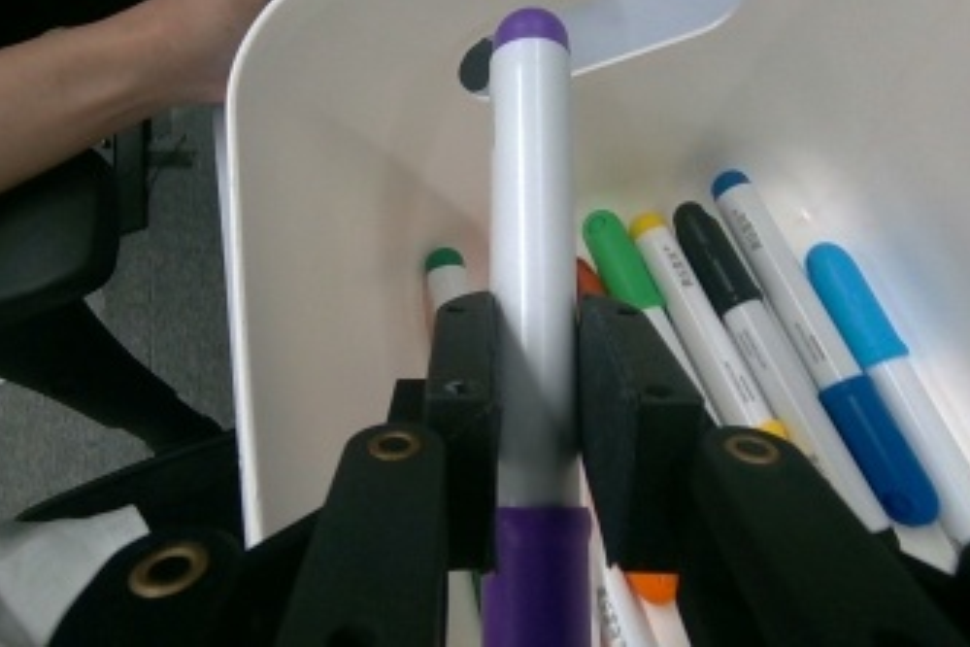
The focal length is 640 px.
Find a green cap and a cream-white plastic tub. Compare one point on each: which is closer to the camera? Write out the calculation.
Green cap: at (616, 252), depth: about 23.8 cm
Cream-white plastic tub: at (881, 85), depth: about 19.1 cm
Comparison: 19.1 < 23.8
Closer to the camera: cream-white plastic tub
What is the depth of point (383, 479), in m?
0.07
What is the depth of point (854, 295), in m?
0.22
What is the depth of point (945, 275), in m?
0.20
